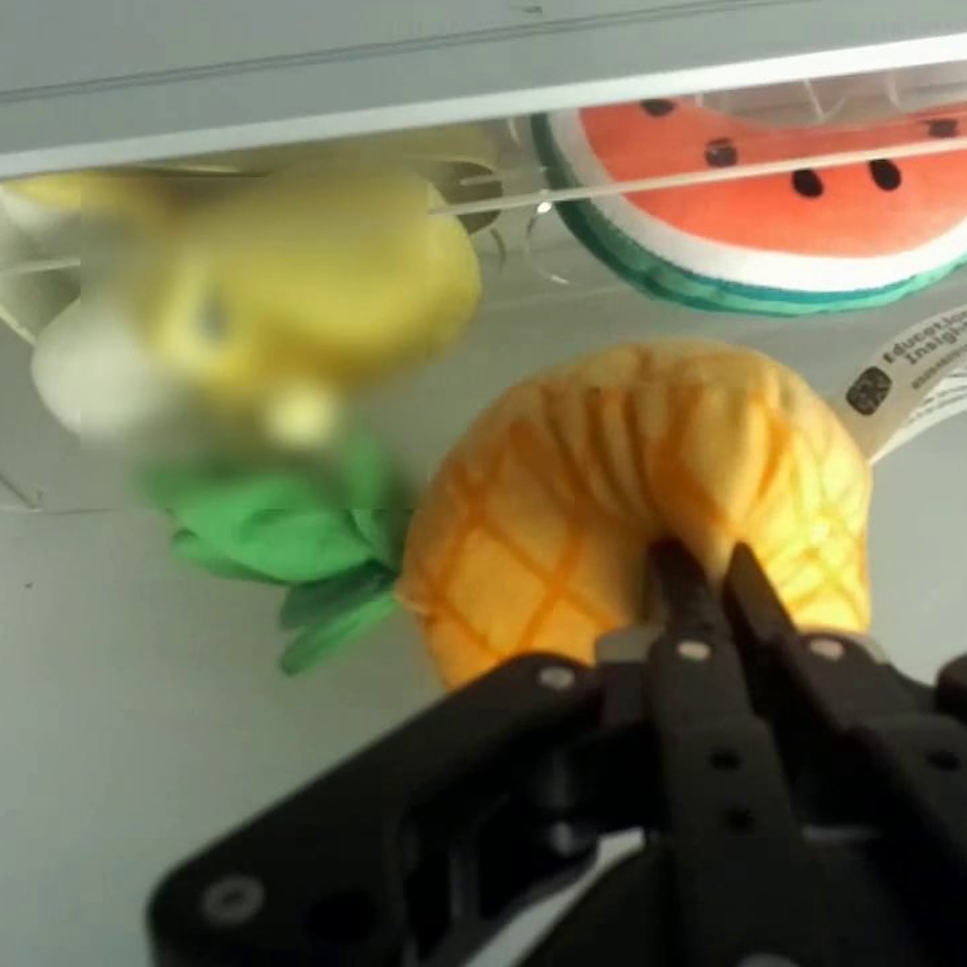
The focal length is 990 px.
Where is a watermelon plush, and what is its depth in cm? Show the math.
Location: (811, 239)
Edge pixels: (786, 128), (786, 314)
Size in the image = 314 - 128 = 186 px
Physical size ≈ 4.5 cm
Distance = focal length × physical size / size in the image = 990 × 4.5 / 186 = 24.0 cm
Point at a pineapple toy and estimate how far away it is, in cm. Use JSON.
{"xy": [668, 438], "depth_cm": 16.3}
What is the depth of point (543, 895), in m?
0.12
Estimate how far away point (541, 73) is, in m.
0.20
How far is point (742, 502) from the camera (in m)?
0.16
